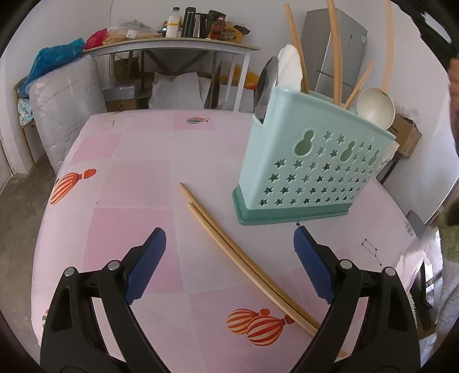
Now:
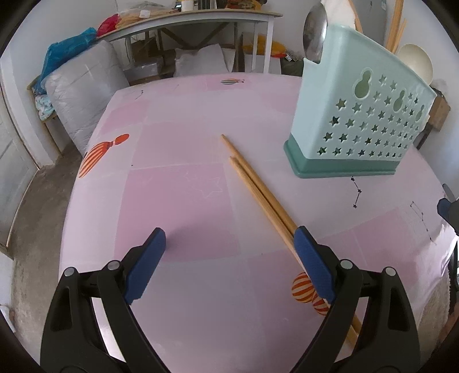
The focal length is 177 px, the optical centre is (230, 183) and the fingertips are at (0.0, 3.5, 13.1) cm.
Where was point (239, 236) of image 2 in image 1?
[183, 275]
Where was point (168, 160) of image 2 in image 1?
[129, 201]
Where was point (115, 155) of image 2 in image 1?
[83, 189]
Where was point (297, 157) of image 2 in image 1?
[241, 206]
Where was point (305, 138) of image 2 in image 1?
[248, 190]
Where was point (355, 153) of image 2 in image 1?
[299, 202]
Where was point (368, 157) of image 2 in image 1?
[314, 203]
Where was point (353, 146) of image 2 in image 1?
[297, 196]
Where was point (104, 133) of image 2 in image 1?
[75, 163]
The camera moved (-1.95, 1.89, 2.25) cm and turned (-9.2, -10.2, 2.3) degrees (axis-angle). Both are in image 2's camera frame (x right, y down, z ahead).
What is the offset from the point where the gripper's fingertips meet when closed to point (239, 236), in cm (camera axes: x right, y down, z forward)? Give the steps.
In image 1: (183, 275)
Lens distortion: too large to triangulate
Depth by eye: about 12.7 cm
Right of the camera = (x - centre x) * depth / focal length = (239 - 230) * 12.7 / 177 = 0.6 cm
Down from the camera = (y - centre y) * depth / focal length = (236 - 183) * 12.7 / 177 = 3.8 cm
From the fingertips = (right, down, depth) - fingertips = (0.6, 3.8, 12.7) - (0.0, 3.5, 13.1) = (0.6, 0.3, -0.4) cm
Would the fingertips close on that exact spot? yes
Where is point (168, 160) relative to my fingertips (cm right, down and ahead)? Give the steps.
In image 1: (129, 201)
Lens distortion: too large to triangulate
Depth by eye: about 17.7 cm
Right of the camera: about -6.5 cm
Down from the camera: about -2.4 cm
From the fingertips = (right, down, depth) - fingertips = (-6.5, -2.4, 17.7) - (0.0, 3.5, 13.1) = (-6.5, -5.9, 4.6) cm
Would the fingertips close on that exact spot? no
